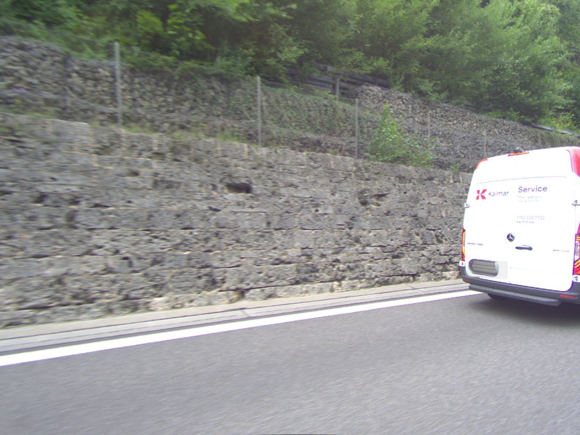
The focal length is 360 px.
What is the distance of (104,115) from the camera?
636 centimetres

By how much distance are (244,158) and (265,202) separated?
90cm

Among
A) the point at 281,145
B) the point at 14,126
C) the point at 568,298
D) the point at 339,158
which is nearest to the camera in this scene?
the point at 568,298

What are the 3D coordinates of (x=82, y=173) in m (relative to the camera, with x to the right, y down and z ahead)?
(-3.08, -0.64, 5.42)

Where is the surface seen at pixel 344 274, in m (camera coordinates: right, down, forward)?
(1.12, 1.12, 7.22)

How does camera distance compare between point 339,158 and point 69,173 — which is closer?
point 69,173

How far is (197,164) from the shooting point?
6295mm

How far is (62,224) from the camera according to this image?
5140 mm

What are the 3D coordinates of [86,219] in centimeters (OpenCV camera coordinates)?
(-295, 2, 526)

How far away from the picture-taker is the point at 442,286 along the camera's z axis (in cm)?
522

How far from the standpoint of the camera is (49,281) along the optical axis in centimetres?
494

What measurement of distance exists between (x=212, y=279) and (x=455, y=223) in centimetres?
390

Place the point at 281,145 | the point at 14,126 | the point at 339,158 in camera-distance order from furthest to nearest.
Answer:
the point at 339,158
the point at 281,145
the point at 14,126

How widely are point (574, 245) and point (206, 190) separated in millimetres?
5537

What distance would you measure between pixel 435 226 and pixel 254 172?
11.1 ft

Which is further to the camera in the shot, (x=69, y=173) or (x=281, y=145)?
(x=281, y=145)

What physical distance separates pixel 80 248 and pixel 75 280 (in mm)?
438

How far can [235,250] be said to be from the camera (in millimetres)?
6229

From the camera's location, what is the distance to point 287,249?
6.72 m

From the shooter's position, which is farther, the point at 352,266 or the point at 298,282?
the point at 352,266

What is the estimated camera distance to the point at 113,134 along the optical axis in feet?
18.9

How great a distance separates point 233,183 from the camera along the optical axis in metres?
6.69

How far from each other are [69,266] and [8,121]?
2153 mm
